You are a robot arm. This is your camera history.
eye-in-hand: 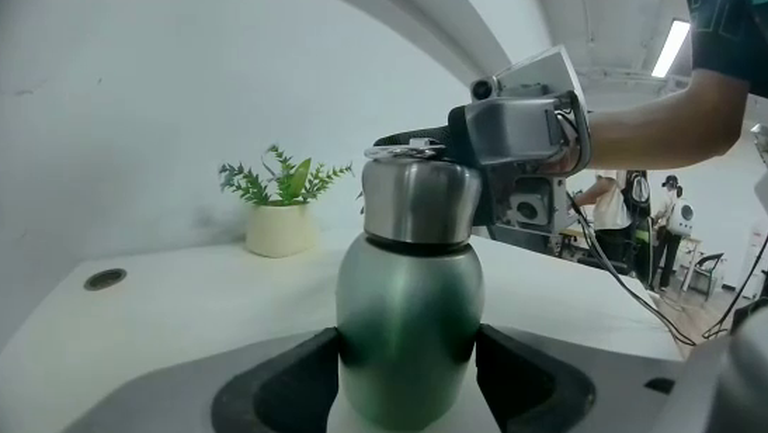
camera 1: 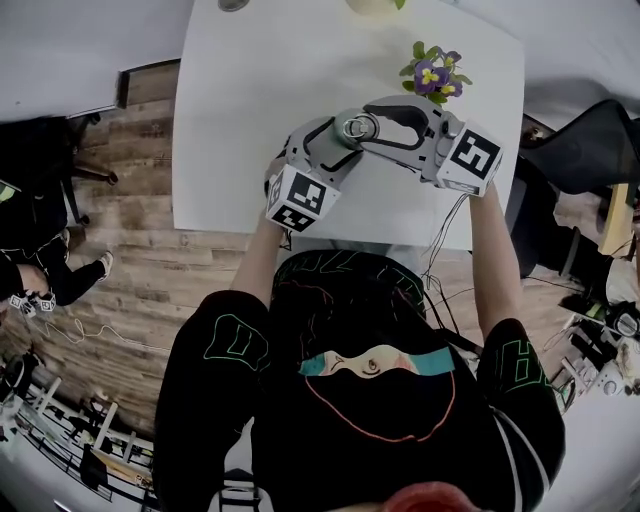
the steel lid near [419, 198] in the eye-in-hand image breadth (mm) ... 28
